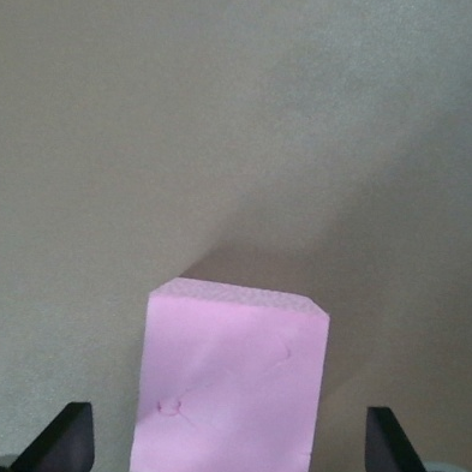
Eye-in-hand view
Input: how much to move the arm left or right and up or down so it lines up with the end pink block
Output: The move is 2 mm right and 32 mm up.
Input: The end pink block is how far from the camera?
Output: I'd estimate 151 mm.
